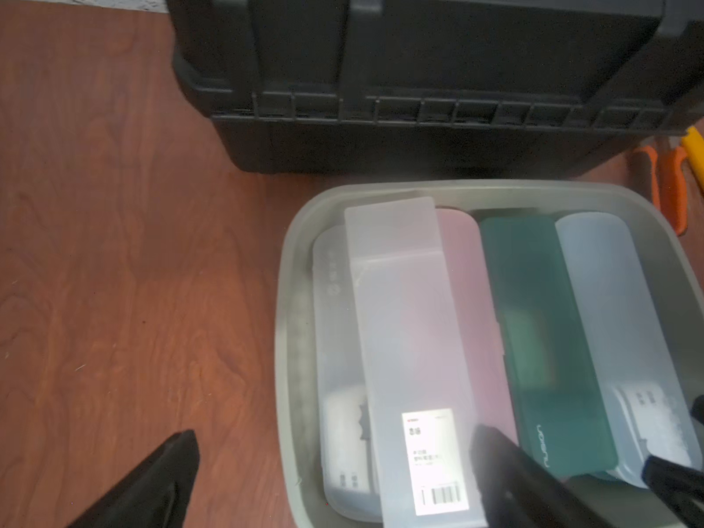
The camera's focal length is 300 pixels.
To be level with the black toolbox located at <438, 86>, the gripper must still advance 176 millimetres.
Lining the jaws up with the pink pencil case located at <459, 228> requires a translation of 111 millimetres right and 0 millimetres up.
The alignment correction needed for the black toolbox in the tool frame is 71 millimetres right and 103 millimetres up.
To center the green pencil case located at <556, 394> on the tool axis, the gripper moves 174 millimetres right and 99 millimetres down.
